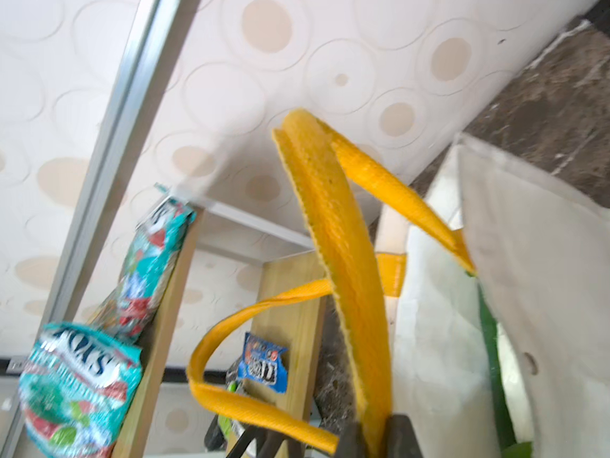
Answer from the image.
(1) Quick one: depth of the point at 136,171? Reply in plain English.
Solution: Maybe 586 mm.
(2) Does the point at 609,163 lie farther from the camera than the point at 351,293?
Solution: yes
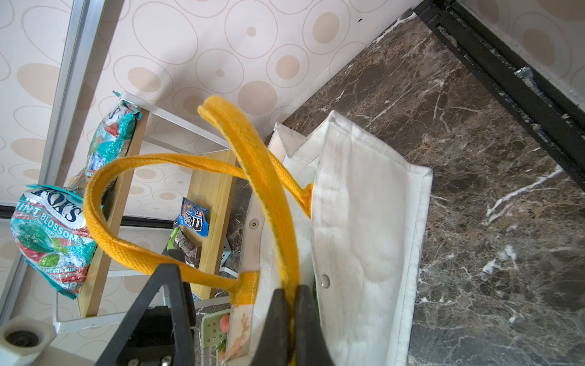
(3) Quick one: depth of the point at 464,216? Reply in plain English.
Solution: Maybe 298 mm.
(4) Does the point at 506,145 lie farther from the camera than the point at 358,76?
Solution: no
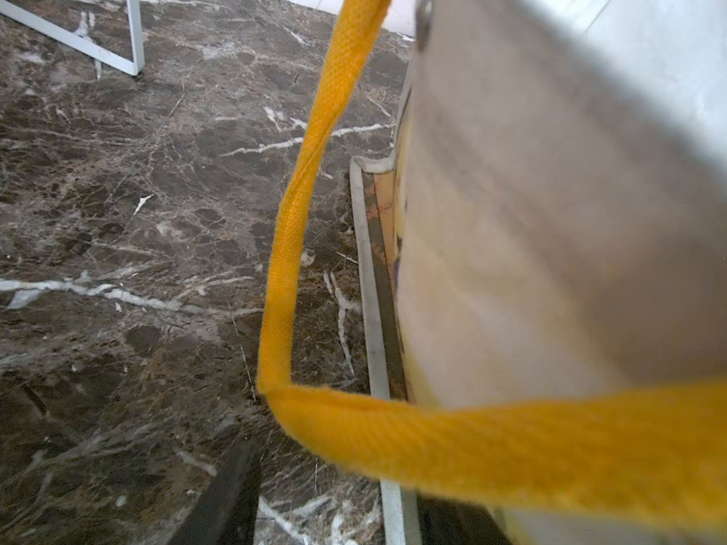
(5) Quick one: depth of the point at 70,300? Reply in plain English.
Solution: Maybe 160 mm.
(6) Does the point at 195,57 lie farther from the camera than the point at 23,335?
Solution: yes
